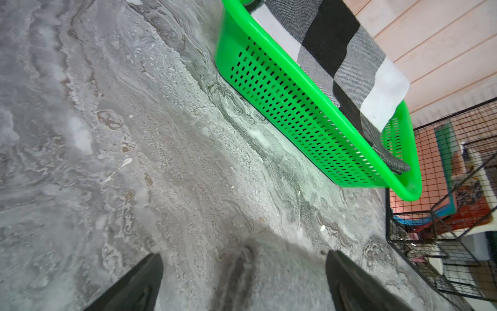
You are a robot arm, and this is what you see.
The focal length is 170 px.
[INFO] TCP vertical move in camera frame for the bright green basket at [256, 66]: up
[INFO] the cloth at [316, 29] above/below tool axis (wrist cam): up 0.13 m
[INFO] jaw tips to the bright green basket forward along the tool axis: 0.16 m
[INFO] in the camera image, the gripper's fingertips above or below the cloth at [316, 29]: below
